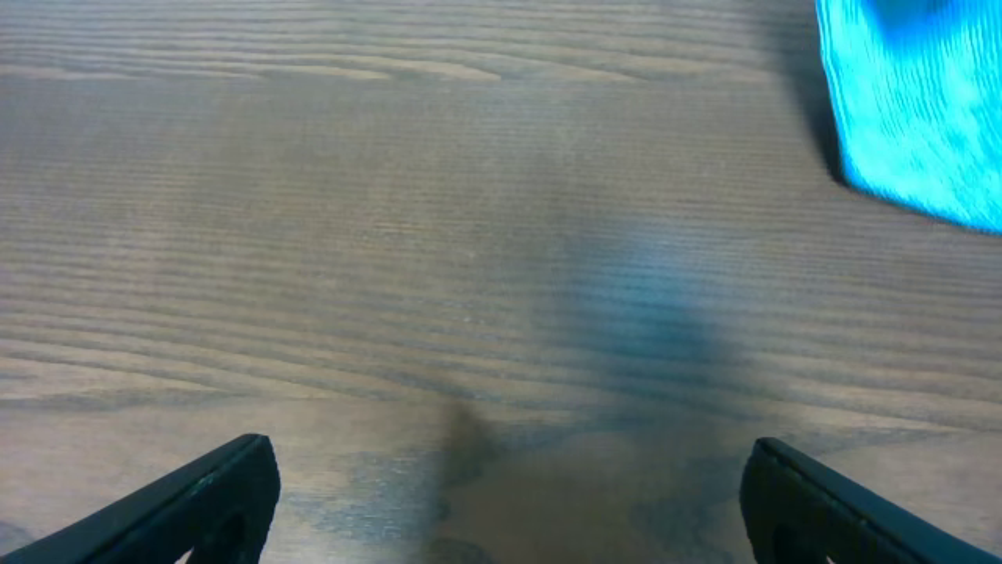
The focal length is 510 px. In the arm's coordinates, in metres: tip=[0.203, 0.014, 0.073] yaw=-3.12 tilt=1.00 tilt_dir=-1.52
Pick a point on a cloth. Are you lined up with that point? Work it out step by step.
Cloth: at (910, 49)
Going straight down, the gripper lands at: (513, 516)
Gap right in the picture ~ 0.159 m
Gap up in the picture ~ 0.161 m
Picture right, in the arm's axes = (cos(yaw), sin(yaw)) = (cos(-3.12), sin(-3.12)) = (-1.000, -0.022)
Picture up, in the arm's axes = (-sin(yaw), cos(yaw)) = (0.022, -1.000)
Move = gap right * picture right + gap up * picture up = 0.159 * (-1.000, -0.022) + 0.161 * (0.022, -1.000) = (-0.155, -0.164) m
Target = tip + move = (0.203, 0.014) + (-0.155, -0.164) = (0.048, -0.150) m
Distance to move = sqrt((-0.155)**2 + (-0.164)**2) = 0.226 m
Lined up (within 0.02 m)? 0.226 >= 0.02, so no
